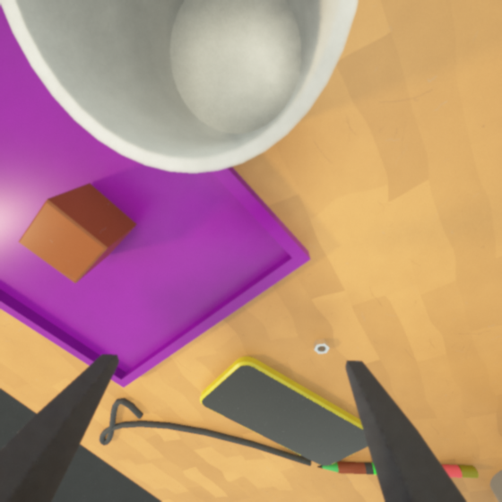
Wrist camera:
up-down alignment to the cube at [76, 230], tool frame (cm; positive means down)	-4.8
the pen at [369, 469] vs the nut at [323, 345] gripper proximity	nut
fingers closest to the phone at [284, 411] or the tray at [157, 263]	tray
tool-frame planar gripper move to point [332, 454] (cm; use signs: + is right and down)	[+8.5, +19.0]
the cube at [76, 230] horizontal side vs hand	left
left-right and up-down from the gripper axis to point [218, 477] (cm; use signs: + is right and down)	[-3.2, +28.2]
